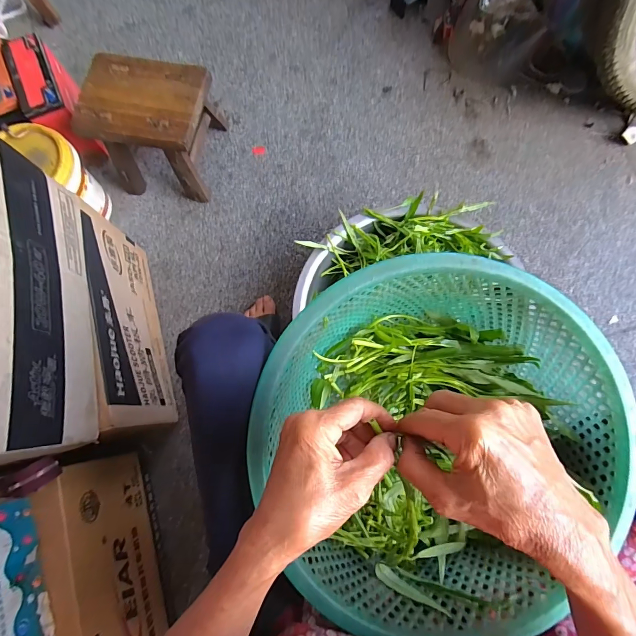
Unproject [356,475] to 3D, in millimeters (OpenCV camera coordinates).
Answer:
(25, 105, 237)

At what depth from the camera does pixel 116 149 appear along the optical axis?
79.4 centimetres

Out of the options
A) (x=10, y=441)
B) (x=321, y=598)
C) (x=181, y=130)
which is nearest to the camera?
(x=321, y=598)

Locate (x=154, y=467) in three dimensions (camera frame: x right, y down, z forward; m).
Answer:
(-0.331, 0.305, 0.724)

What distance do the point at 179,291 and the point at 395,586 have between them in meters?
0.688

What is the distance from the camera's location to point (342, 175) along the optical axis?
888mm

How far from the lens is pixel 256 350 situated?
1.084 feet

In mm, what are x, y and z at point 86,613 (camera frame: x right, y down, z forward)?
(-310, 396, 466)

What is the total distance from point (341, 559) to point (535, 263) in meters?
0.730

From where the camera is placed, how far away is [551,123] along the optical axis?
35.64 inches

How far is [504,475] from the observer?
211mm

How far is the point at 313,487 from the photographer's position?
224 millimetres

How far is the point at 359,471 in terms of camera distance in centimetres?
23.9

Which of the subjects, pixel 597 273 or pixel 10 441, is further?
pixel 597 273

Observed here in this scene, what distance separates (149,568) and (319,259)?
0.638 meters

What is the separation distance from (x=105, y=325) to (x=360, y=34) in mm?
964

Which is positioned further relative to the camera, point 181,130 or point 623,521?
point 181,130

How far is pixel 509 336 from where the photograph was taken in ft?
1.347

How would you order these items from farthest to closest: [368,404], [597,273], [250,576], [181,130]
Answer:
[597,273] → [181,130] → [368,404] → [250,576]

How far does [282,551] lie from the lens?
0.219 m

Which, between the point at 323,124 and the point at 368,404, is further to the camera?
the point at 323,124

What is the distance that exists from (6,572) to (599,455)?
0.673 m

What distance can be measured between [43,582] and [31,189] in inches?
20.62
